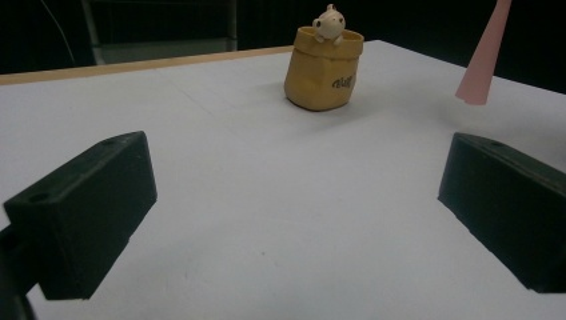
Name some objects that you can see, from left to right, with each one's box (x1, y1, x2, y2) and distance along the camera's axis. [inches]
yellow bag-shaped pot: [284, 27, 363, 111], 12.1 in
white animal figurine: [312, 4, 346, 45], 10.8 in
pink paper strip: [455, 0, 511, 105], 11.8 in

